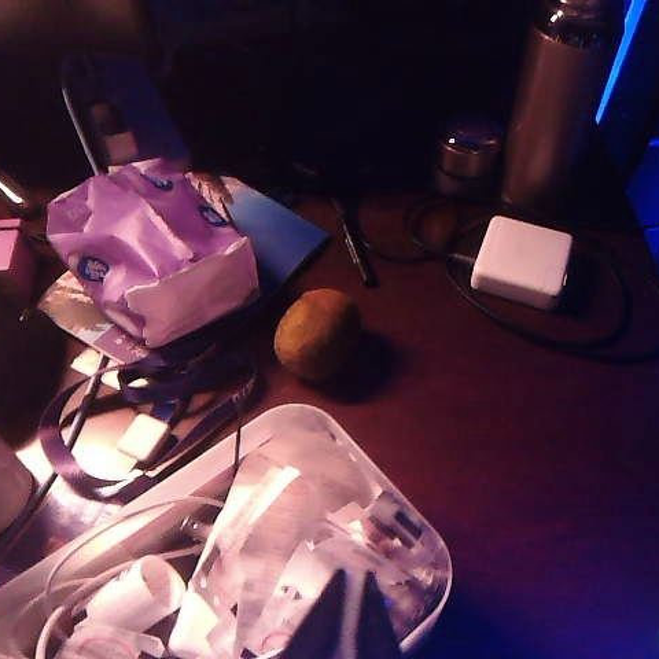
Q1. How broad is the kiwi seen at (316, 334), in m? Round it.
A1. Roughly 0.06 metres

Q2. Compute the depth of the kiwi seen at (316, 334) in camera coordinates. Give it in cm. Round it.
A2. Roughly 45 centimetres

